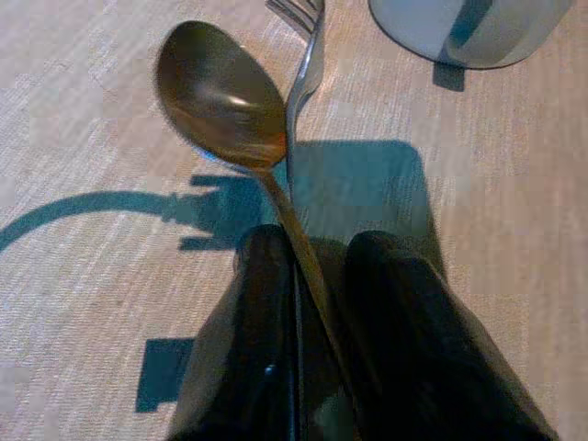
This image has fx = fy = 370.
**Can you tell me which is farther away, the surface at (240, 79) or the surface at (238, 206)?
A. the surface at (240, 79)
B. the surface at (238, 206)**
A

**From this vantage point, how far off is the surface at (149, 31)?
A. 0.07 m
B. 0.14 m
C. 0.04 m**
B

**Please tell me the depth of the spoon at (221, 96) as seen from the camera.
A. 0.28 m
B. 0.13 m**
B

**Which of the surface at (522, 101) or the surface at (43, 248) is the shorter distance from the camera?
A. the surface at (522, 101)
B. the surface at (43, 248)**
B

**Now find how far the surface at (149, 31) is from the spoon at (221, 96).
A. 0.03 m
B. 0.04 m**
B

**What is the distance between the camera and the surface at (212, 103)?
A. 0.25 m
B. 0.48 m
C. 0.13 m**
C

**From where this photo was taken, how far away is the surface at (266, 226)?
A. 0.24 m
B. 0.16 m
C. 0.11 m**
C

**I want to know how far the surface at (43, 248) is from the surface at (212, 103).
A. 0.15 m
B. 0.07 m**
B

